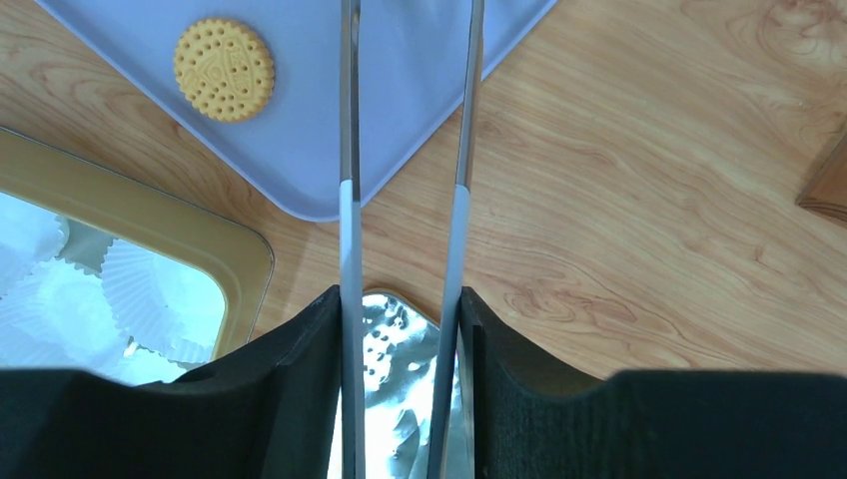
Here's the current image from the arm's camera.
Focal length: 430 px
Question: If this image were split down the middle into two tiles, which tile would hold the cookie, right or left?
Answer: left

Question: A vertical line starts at the photo's centre and slides sideways. To cross the cookie before reaching a side edge, which way should it slide, right or left?
Answer: left

